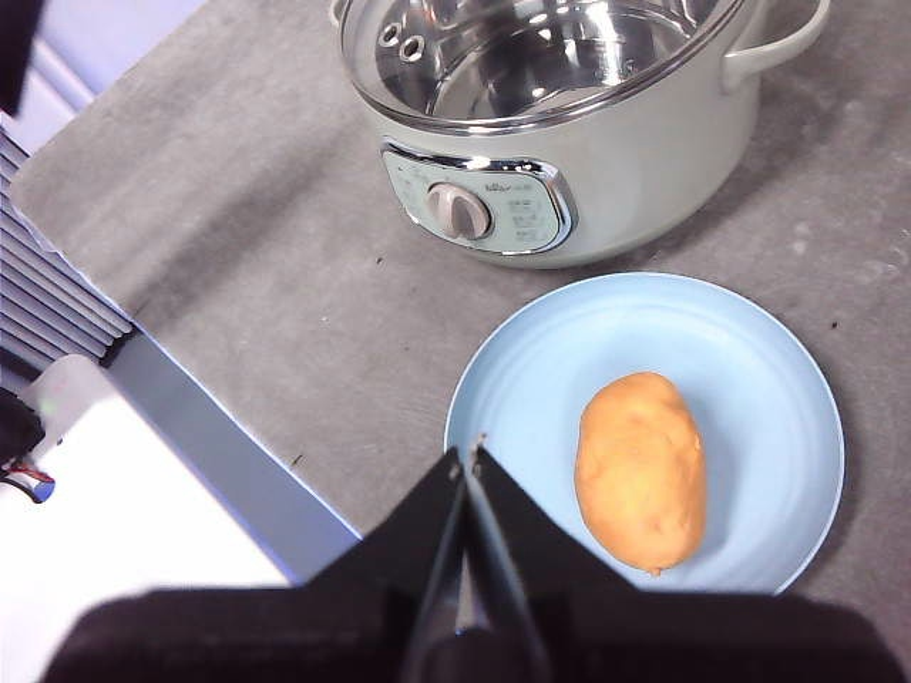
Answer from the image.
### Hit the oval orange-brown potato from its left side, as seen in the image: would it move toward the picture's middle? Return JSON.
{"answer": "no"}

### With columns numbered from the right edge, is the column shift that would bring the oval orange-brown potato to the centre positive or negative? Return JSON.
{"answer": "positive"}

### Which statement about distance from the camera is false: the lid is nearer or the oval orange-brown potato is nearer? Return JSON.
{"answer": "the lid is nearer"}

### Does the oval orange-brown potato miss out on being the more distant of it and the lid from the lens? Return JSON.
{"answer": "yes"}

